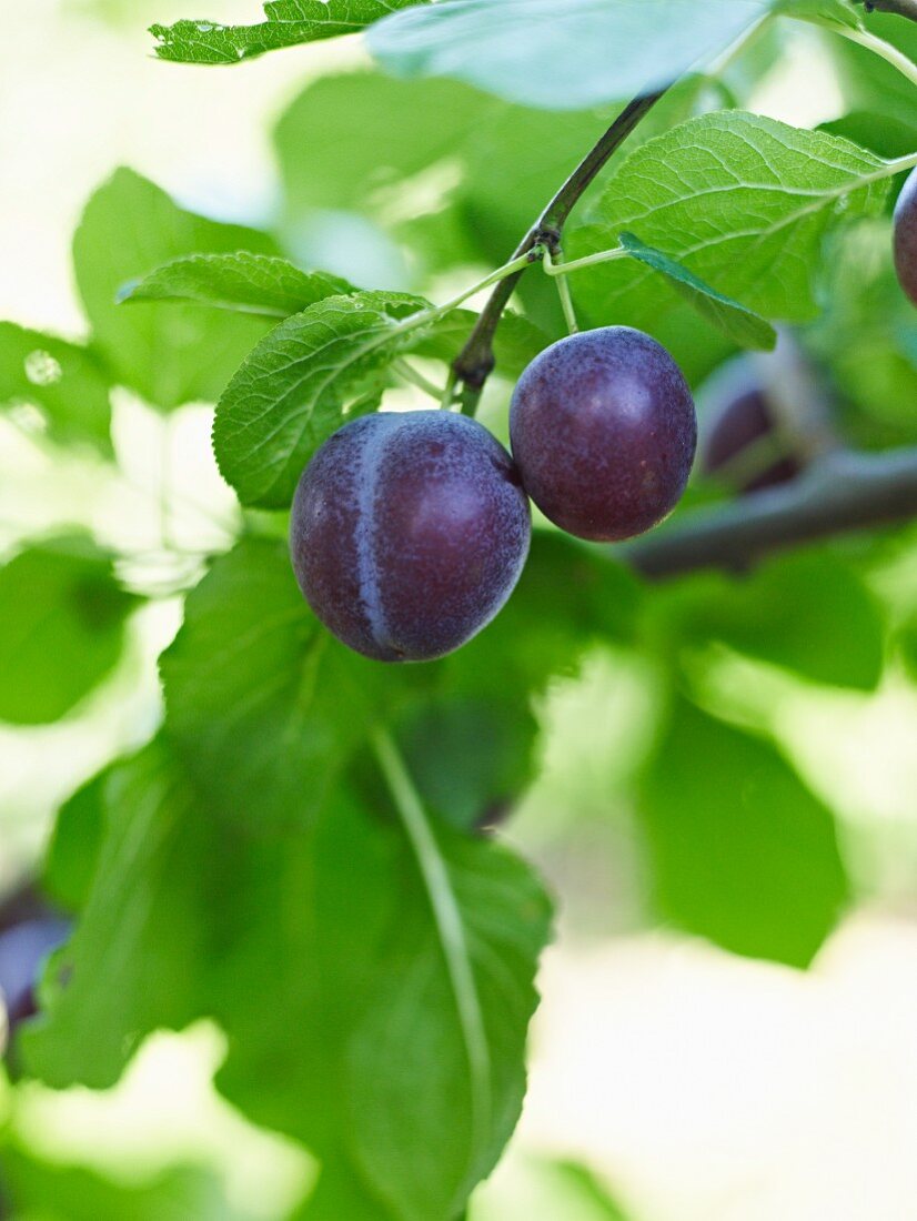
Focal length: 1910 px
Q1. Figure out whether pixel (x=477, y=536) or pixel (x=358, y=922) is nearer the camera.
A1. pixel (x=477, y=536)

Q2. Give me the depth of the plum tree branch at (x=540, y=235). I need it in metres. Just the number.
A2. 0.313

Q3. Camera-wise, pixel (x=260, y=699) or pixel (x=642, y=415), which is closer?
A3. pixel (x=642, y=415)

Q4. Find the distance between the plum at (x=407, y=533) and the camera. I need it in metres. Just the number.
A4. 0.307

